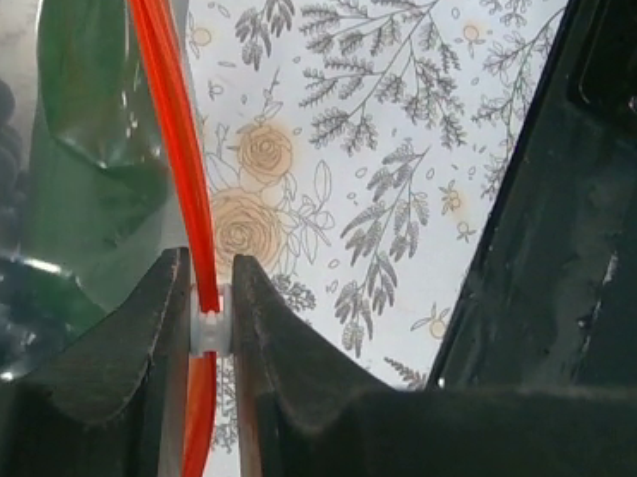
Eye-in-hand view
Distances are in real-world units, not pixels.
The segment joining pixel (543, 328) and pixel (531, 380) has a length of 1.0 inches.
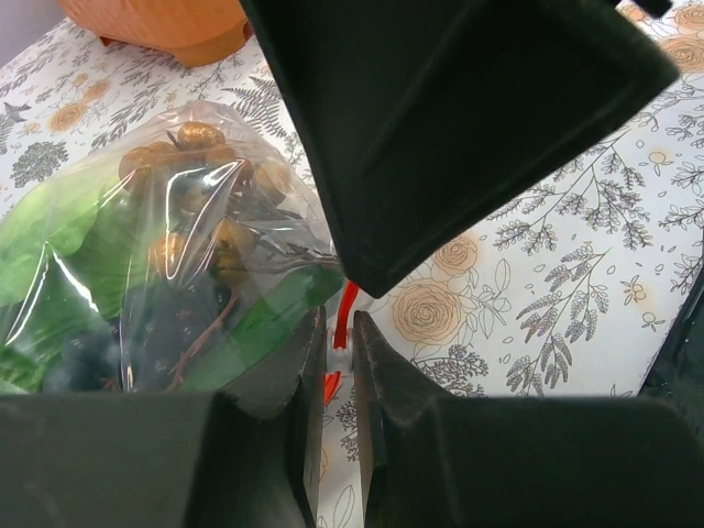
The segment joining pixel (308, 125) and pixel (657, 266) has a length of 9.0 inches.
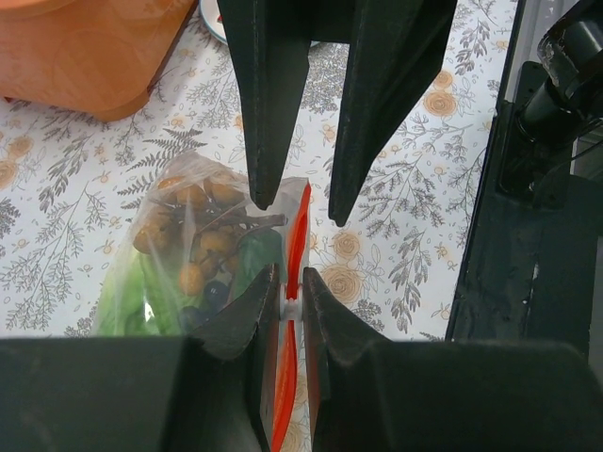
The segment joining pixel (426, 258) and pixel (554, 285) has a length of 4.9 inches.
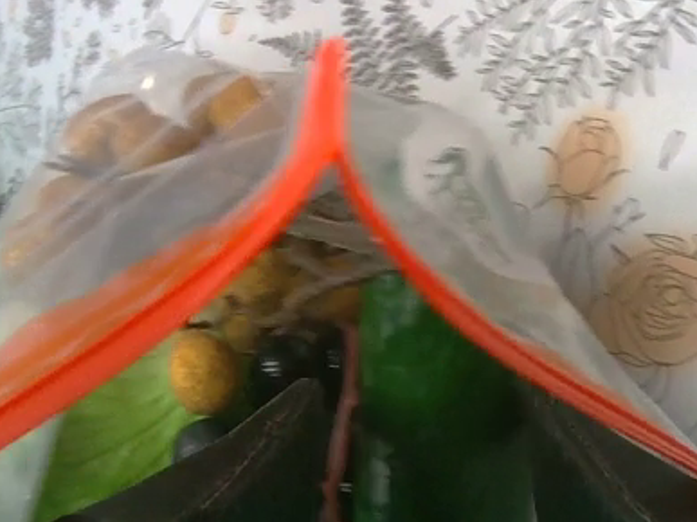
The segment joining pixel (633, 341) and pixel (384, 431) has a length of 2.4 inches.
